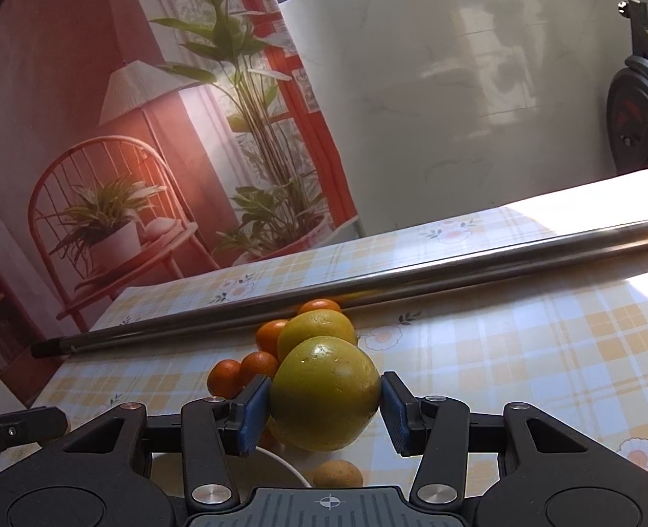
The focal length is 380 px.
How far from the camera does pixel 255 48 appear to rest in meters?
0.961

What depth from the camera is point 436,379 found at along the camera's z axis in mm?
250

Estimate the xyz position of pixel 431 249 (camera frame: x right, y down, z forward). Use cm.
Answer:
(11.5, -1.6, 39.7)

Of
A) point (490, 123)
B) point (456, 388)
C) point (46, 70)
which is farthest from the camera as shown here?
point (490, 123)

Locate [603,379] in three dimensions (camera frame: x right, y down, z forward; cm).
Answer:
(17.9, 7.0, 18.8)

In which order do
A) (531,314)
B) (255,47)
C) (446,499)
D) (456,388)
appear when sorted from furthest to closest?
(255,47) → (531,314) → (456,388) → (446,499)

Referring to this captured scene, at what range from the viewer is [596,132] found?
1.109m

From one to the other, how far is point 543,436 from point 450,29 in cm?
135.6

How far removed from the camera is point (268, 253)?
1136 millimetres

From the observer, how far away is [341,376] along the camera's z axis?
0.126 metres

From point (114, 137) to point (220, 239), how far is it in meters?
0.414

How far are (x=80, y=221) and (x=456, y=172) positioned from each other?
123.9cm

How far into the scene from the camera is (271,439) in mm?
244

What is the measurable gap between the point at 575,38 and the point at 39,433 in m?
1.591

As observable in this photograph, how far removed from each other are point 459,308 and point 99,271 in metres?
0.905

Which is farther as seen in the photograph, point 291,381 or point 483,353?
point 483,353

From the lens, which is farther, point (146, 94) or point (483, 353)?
point (146, 94)

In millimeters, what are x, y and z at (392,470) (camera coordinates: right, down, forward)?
(41, 123, 202)

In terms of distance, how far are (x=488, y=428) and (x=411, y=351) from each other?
0.661ft

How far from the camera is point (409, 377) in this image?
10.29 inches

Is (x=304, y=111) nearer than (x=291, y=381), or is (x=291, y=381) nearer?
(x=291, y=381)

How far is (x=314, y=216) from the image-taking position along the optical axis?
1.182 metres

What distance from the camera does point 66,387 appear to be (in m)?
0.422
